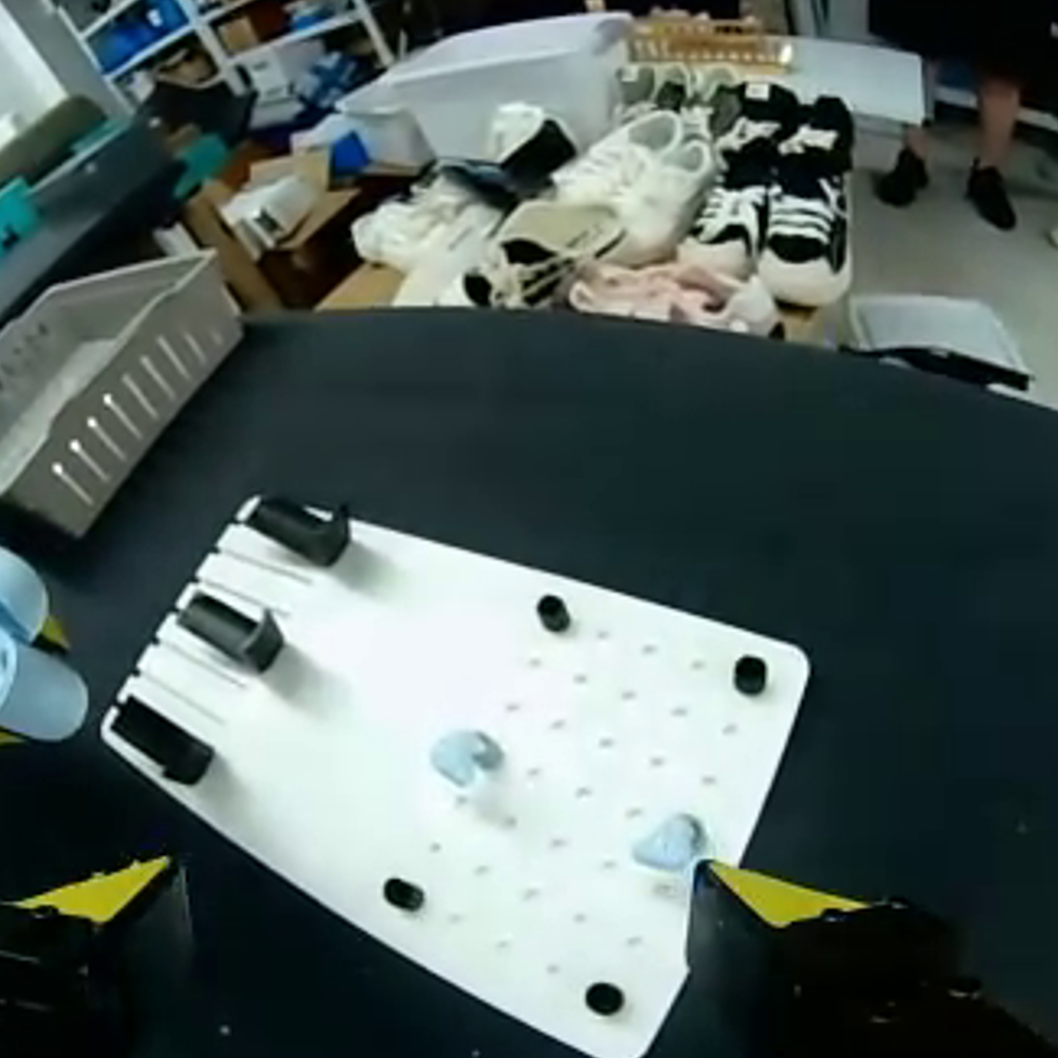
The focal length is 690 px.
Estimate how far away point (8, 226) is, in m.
1.536
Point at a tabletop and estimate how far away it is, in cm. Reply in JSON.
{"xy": [1014, 551], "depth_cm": 21.4}
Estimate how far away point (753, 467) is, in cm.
28.2
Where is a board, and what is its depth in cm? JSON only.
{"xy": [366, 691], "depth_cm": 28.5}
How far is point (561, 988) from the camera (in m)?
0.200
